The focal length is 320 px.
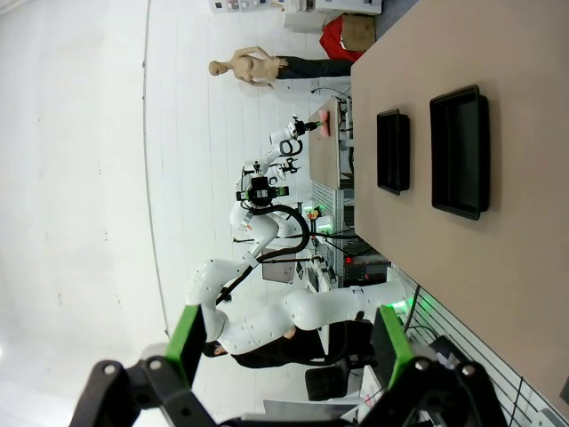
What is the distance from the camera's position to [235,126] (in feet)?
11.771

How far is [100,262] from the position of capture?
3.542 metres

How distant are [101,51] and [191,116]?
1547 millimetres

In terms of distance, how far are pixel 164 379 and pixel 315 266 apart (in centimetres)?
256.8

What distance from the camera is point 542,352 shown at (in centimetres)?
26.9

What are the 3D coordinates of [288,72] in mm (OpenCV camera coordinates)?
(41, -1549, 3028)

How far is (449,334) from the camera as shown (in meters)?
0.726

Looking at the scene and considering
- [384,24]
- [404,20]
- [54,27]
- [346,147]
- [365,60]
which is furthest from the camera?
[54,27]

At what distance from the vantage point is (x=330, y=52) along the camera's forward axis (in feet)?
9.999

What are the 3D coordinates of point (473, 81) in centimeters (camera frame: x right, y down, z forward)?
(29.0, -21.7, 39.4)

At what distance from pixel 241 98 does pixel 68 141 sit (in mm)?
2247

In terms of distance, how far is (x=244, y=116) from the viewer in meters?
3.577

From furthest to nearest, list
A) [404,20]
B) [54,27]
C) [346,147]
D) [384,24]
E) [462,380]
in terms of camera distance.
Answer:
[54,27]
[384,24]
[346,147]
[404,20]
[462,380]

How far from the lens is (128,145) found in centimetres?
338.7

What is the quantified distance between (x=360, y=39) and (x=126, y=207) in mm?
3220

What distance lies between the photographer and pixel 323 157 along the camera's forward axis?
233.5 centimetres

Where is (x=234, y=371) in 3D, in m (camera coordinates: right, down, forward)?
(-0.650, 1.921, 3.775)

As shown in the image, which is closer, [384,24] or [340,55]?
[384,24]

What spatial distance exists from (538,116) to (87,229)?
13.847ft

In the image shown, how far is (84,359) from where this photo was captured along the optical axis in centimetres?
369.3

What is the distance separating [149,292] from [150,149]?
1.766m

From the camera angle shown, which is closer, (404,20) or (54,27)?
(404,20)

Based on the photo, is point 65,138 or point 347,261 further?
point 65,138
